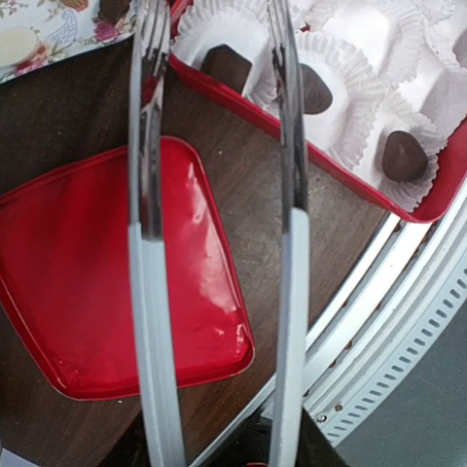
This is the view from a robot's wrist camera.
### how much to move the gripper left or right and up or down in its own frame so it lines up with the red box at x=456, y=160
0.15 m right, 0.07 m up

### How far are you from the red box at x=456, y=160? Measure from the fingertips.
0.19 m

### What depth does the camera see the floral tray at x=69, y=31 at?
0.17 m

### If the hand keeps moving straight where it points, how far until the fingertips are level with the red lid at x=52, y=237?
0.14 m

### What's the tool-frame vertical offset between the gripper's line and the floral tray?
0.14 m up

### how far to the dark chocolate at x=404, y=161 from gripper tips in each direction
0.12 m right, 0.06 m up, 0.13 m forward

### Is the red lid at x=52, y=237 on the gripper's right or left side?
left

